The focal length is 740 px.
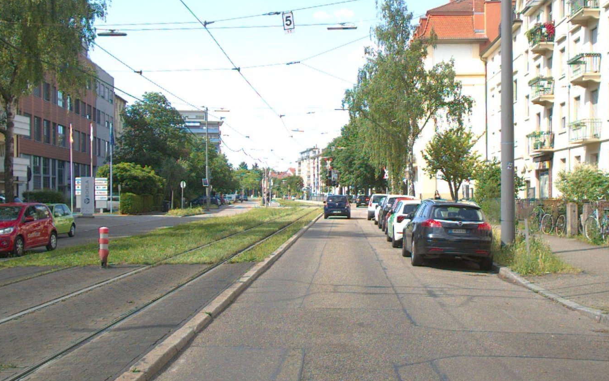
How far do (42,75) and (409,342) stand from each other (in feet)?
75.5

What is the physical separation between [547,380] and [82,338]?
4.84 metres

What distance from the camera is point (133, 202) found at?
61786mm

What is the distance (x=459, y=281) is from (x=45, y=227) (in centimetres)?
1426

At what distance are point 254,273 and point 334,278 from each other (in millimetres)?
1468

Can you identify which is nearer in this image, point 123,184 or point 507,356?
point 507,356

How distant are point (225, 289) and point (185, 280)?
2061 millimetres

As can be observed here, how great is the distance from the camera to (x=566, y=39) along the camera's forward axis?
43.4 metres

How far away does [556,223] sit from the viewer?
81.0 ft

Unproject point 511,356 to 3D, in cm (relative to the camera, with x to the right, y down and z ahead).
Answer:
(208, 159, 730)

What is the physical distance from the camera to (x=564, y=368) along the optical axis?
22.0 feet

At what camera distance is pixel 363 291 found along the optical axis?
38.5ft

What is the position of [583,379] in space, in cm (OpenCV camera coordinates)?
(246, 159, 639)

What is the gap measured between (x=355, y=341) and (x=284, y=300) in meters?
3.01

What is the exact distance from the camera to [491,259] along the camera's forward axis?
53.9 feet

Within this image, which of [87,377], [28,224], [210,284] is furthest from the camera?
[28,224]

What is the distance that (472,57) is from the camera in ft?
223

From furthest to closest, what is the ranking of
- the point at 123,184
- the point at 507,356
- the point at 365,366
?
1. the point at 123,184
2. the point at 507,356
3. the point at 365,366

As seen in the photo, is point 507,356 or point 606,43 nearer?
point 507,356

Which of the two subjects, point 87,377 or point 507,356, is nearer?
point 87,377

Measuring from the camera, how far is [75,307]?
10078 millimetres

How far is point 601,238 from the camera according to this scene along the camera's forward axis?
2023cm

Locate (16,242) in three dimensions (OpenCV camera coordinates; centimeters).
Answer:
(-799, 139, 2084)
